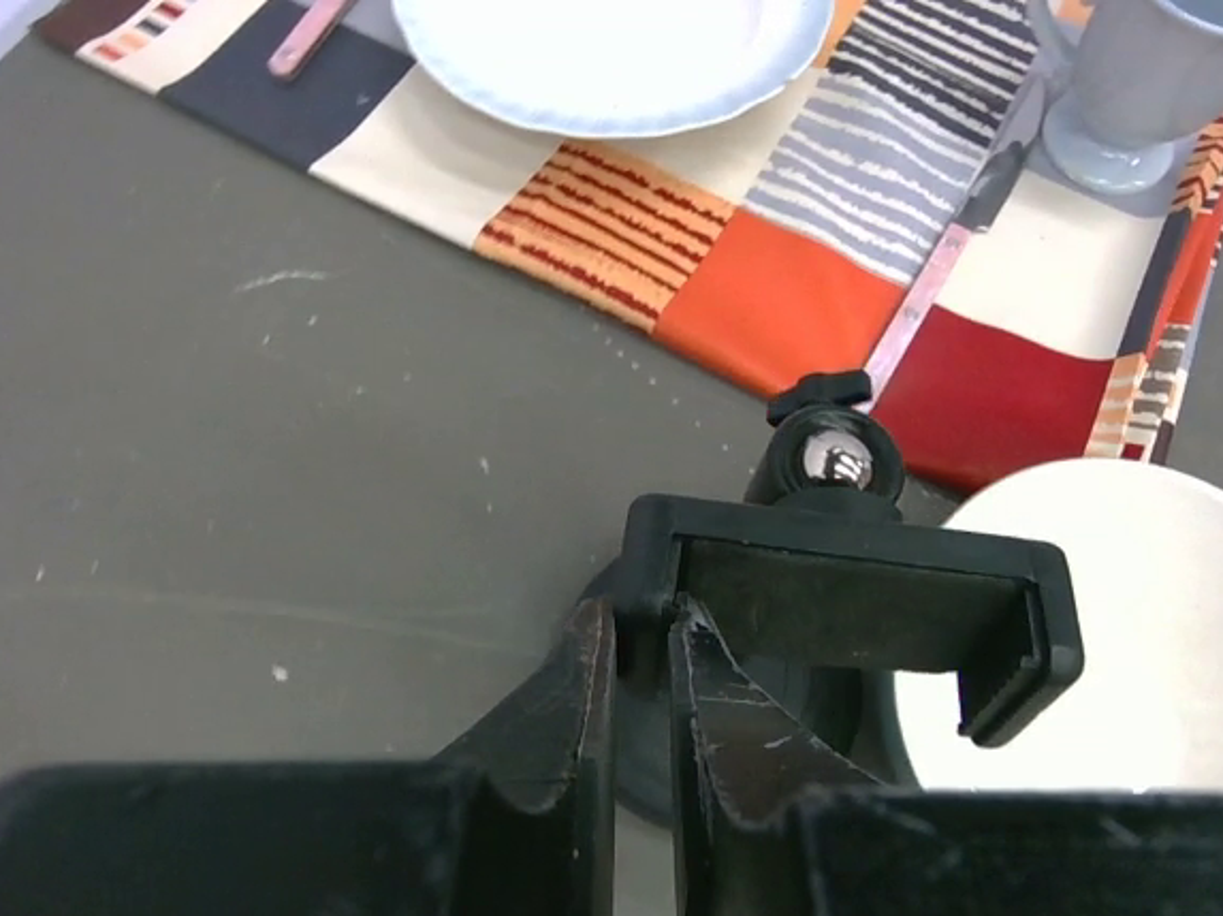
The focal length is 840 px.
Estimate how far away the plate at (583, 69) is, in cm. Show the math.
Physical size ≈ 17.0 cm
Edges: (425, 69), (803, 69)
Size in the image = 803 - 425 = 378 px
Depth = focal length × physical size / size in the image = 840 × 17.0 / 378 = 37.8 cm
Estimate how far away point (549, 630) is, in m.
0.325
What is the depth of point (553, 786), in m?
0.070
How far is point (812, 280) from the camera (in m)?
0.381
